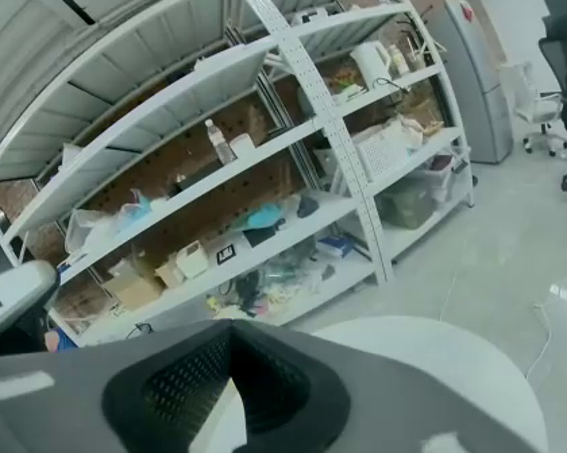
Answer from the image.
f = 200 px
- is the point at 281,278 further away than 700 mm from cam
Write 1 for yes and 0 for no.
- 1
- Estimate how far from the lens the point at 114,223 is.
- About 818 mm.
- For the log: distance between the point at 366,161 and the point at 350,80?
- About 550 mm.
- Give the depth of the point at 366,161 relative to the camera.
- About 981 mm.
